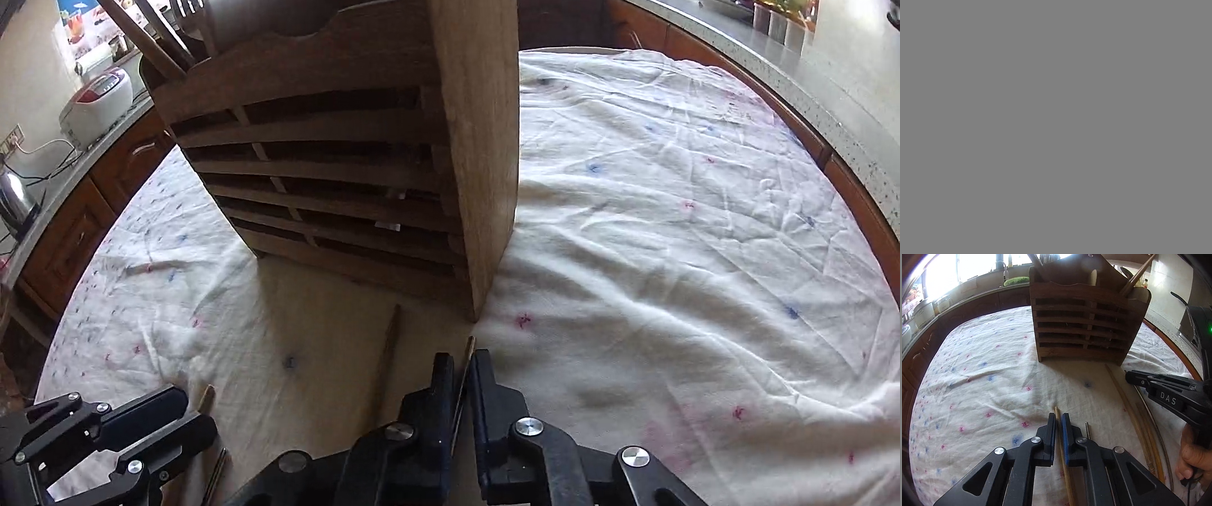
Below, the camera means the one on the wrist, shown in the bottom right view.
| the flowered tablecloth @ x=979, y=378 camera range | 0.167 meters |
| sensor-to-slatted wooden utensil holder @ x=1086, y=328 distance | 0.149 meters |
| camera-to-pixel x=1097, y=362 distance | 0.199 meters |
